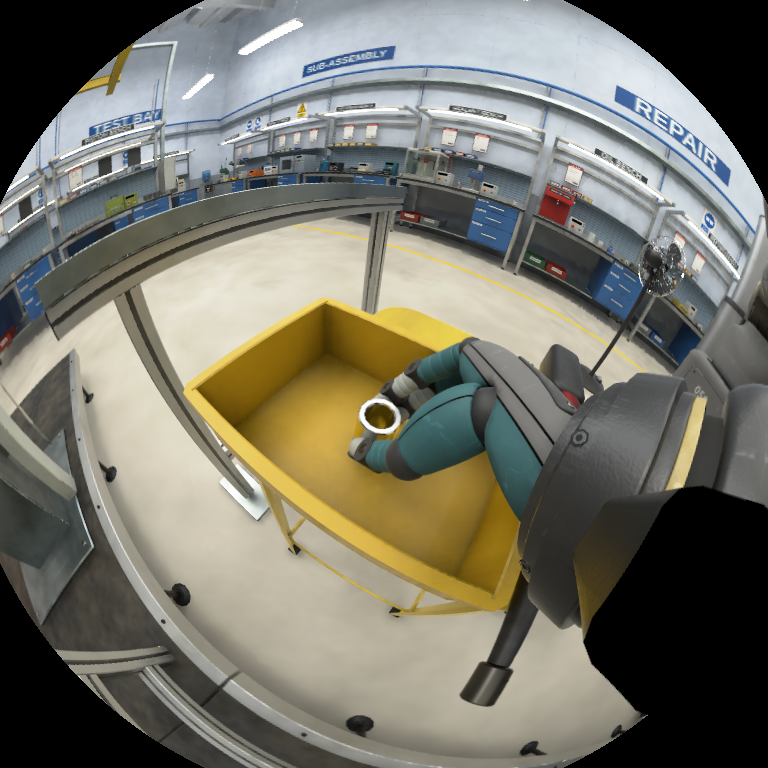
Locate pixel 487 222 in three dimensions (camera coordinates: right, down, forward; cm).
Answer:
(131.0, -204.4, 260.1)

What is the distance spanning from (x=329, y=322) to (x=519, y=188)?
4106mm

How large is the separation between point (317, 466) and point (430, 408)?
4.24 inches

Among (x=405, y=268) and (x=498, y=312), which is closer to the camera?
(x=498, y=312)

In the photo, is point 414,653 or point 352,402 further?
point 414,653

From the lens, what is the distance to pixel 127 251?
0.559ft

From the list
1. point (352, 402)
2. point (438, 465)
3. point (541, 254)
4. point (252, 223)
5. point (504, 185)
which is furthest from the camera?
point (541, 254)

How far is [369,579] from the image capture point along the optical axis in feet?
1.924

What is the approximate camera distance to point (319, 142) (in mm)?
3350

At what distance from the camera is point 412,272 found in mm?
2172

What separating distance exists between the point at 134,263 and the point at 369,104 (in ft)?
14.608

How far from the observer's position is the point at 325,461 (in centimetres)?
16.4

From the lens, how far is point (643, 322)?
233.4cm

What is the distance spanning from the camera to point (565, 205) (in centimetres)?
212.2

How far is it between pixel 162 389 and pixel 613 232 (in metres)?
4.561

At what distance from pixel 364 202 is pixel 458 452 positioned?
2.208ft

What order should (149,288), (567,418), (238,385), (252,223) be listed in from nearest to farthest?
(567,418), (238,385), (252,223), (149,288)

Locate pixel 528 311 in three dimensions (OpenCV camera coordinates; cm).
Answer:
(133.5, -67.0, 203.5)

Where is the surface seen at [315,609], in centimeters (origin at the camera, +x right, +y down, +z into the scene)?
(-19.1, 62.8, 49.7)

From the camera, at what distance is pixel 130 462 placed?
637 mm

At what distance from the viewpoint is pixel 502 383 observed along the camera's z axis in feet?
0.240

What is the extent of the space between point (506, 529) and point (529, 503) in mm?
80

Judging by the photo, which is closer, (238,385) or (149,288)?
(238,385)
